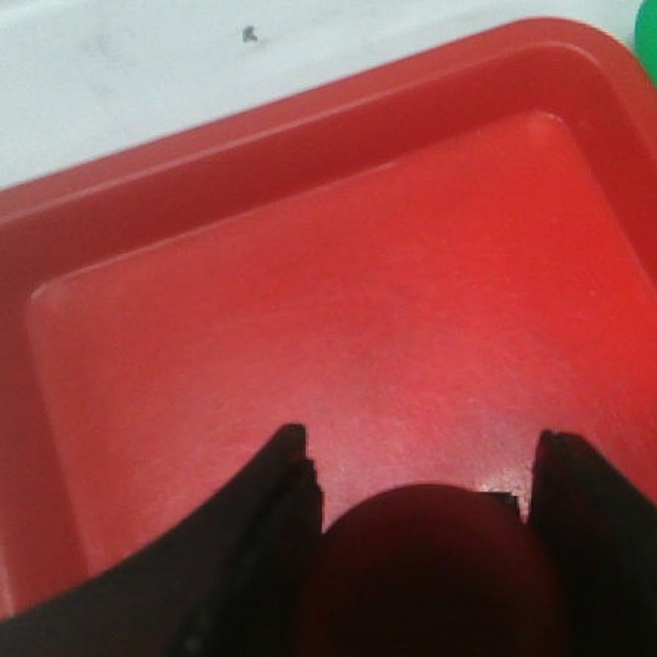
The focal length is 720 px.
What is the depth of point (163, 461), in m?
0.242
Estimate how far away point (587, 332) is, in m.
0.262
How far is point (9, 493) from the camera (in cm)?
21.8
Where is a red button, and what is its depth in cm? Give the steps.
Location: (426, 593)
Edges: (302, 593), (558, 593)
Size in pixels = 558 - 302 = 256 px
Real size ≈ 3.6 cm
Depth = focal length · real size / size in pixels = 720 · 3.6 / 256 = 10.1 cm
